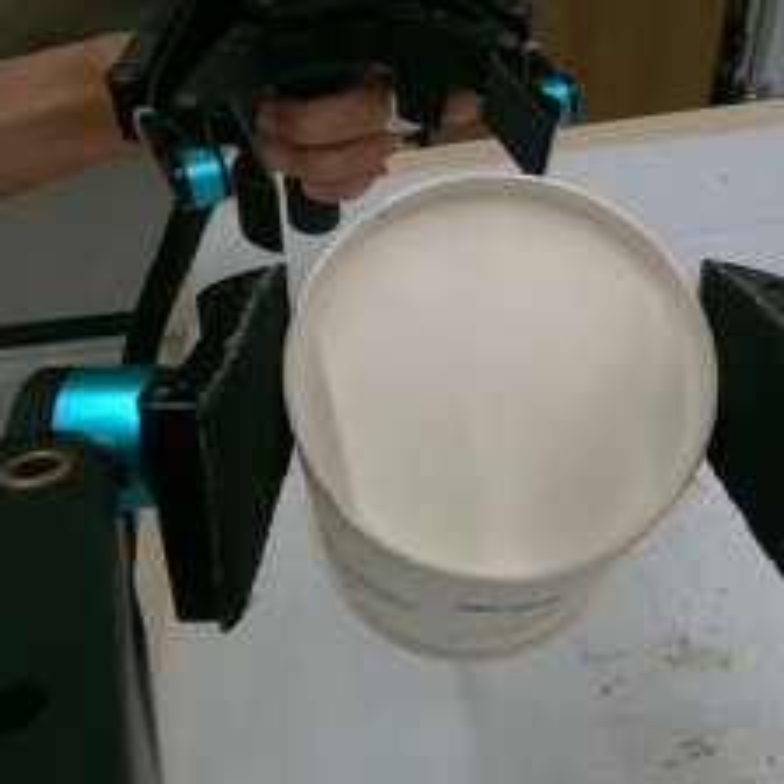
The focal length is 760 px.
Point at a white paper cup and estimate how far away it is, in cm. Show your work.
Pixel: (502, 365)
Edge pixels: (323, 259), (632, 544)
Apparent size = sqrt((632 - 323)^2 + (544 - 259)^2) = 420 px
Actual size: about 5.1 cm
Distance from the camera = focal length * actual size / apparent size = 760 * 5.1 / 420 = 9.2 cm
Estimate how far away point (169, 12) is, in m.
0.236
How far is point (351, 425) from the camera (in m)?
0.092
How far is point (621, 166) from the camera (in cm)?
53.7
